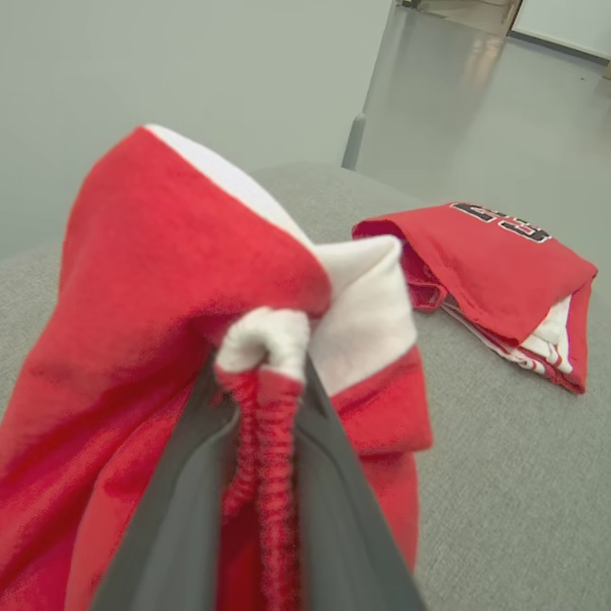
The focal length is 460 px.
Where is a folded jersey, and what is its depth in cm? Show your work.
Pixel: (488, 264)
Endpoints: (382, 215), (587, 329)
Size in pixels = √((587 - 382)² + (329 - 215)²) = 235 px
True size ≈ 19.2 cm
Distance from the camera = focal length × true size / size in pixels = 460 × 19.2 / 235 = 37.6 cm
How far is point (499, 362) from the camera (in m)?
0.33
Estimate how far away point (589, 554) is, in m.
0.24
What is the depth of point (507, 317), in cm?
34.1
